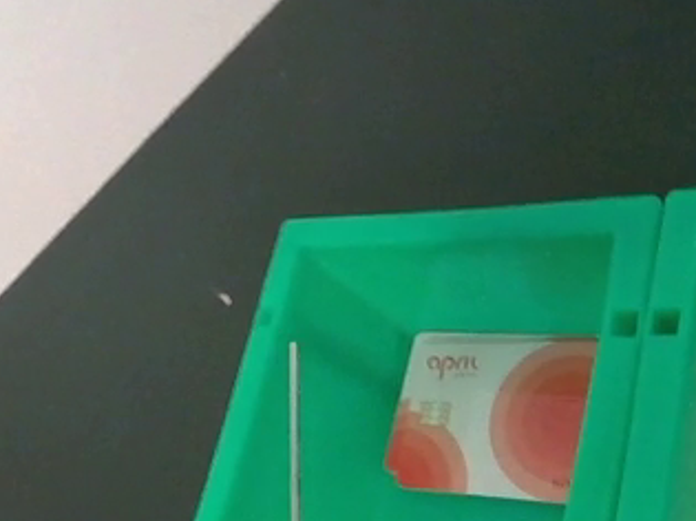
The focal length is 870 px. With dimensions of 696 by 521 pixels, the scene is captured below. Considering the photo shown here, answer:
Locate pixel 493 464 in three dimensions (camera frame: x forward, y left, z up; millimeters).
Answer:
(285, -48, -67)

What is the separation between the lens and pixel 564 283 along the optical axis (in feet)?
0.845

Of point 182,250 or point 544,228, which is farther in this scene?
point 182,250

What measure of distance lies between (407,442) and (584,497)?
0.115 metres

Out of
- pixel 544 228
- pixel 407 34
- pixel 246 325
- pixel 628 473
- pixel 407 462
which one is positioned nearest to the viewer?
pixel 628 473

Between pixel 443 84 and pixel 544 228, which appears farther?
pixel 443 84

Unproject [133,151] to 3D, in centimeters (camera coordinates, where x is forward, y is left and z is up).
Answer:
(50.0, 12.5, 6.3)

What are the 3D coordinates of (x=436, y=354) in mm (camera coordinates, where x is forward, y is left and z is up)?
(314, -31, -34)

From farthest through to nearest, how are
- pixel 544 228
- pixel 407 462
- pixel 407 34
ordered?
pixel 407 34, pixel 407 462, pixel 544 228

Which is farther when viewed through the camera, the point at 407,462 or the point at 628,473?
the point at 407,462

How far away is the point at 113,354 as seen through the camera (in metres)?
0.429

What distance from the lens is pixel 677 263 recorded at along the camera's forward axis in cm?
20.8

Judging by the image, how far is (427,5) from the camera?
0.419m

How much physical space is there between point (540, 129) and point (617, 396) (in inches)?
6.73

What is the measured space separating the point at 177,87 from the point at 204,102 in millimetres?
21

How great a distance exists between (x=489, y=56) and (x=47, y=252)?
0.279 meters

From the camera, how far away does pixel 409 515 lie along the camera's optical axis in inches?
11.76

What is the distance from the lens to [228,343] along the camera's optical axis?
0.387 m

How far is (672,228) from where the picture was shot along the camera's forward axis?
213 mm

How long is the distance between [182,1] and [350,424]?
269mm

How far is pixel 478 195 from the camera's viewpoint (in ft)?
1.153

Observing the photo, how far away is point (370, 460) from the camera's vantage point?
12.12 inches

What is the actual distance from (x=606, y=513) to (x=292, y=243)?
131 mm
